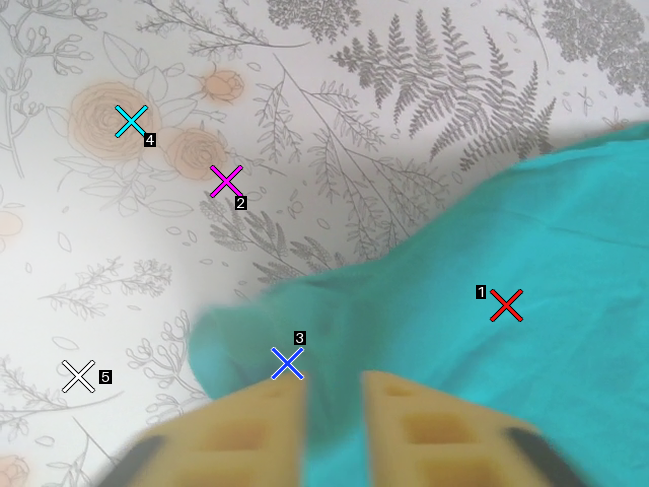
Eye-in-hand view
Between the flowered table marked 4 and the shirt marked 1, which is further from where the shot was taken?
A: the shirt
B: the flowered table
A
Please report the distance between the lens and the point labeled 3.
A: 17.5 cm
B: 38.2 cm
A
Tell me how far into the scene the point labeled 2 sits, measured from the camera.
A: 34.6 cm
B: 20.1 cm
B
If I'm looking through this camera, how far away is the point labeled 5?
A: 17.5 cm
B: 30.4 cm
A
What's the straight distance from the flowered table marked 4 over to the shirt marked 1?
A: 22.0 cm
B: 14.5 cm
A
